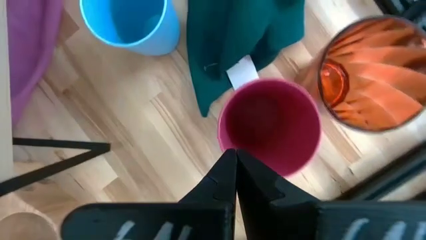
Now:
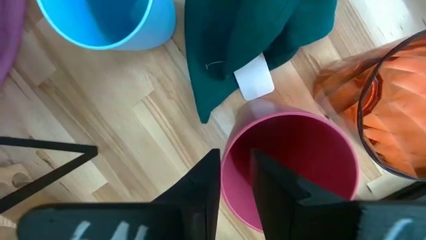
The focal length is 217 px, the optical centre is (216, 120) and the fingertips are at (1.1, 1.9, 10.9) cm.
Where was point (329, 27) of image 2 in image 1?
[300, 33]
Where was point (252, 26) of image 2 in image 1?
[240, 32]
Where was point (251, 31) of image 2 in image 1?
[239, 35]
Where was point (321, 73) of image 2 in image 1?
[299, 71]
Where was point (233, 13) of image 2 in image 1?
[225, 23]
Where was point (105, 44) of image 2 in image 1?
[123, 42]
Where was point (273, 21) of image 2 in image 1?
[256, 27]
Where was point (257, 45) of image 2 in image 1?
[244, 47]
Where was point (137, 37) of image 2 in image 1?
[149, 42]
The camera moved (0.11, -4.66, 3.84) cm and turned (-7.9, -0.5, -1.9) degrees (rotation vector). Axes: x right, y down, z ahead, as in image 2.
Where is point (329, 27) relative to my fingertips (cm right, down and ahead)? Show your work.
Match in image 1: (300, 33)
Lens distortion: small
With the camera's turn undone = (300, 33) rotated by (7.9, 0.5, 1.9) degrees = (312, -1)
Disparity in y = -1 − 27 = -28 px
Pixels from centre = -1 − 120 = -121 px
Depth = (focal length × move down − pixels from centre × move ahead) ÷ disparity = (217 × (-4.66) − (-121) × 3.84) ÷ (-28) = (-1011.22 − (-464.64)) ÷ (-28) = -546.58 ÷ (-28) = 19.5 cm
Right of the camera = (x − centre x) × depth ÷ focal length = (329 − 216) × 19.5 ÷ 217 = 10.2 cm
Down from the camera = (y − centre y) × depth ÷ focal length = (27 − 120) × 19.5 ÷ 217 = -8.4 cm
Offset = (right, down, depth) − fingertips = (10.2, -8.4, 19.5) − (1.1, 1.9, 10.9) = (9.1, -10.3, 8.6) cm
Would closing now pinch that exact spot? no
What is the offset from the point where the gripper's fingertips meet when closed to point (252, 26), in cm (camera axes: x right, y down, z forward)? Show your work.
Match in image 1: (240, 32)
Lens distortion: small
With the camera's turn undone = (240, 32) rotated by (7.9, 0.5, 1.9) degrees = (247, -4)
Disparity in y = -4 − 26 = -30 px
Pixels from centre = -4 − 120 = -124 px
Depth = (focal length × move down − pixels from centre × move ahead) ÷ disparity = (217 × (-4.66) − (-124) × 3.84) ÷ (-30) = (-1011.22 − (-476.16)) ÷ (-30) = -535.06 ÷ (-30) = 17.8 cm
Right of the camera = (x − centre x) × depth ÷ focal length = (252 − 216) × 17.8 ÷ 217 = 3.0 cm
Down from the camera = (y − centre y) × depth ÷ focal length = (26 − 120) × 17.8 ÷ 217 = -7.7 cm
Offset = (right, down, depth) − fingertips = (3.0, -7.7, 17.8) − (1.1, 1.9, 10.9) = (1.9, -9.6, 6.9) cm
Would closing now pinch that exact spot? no
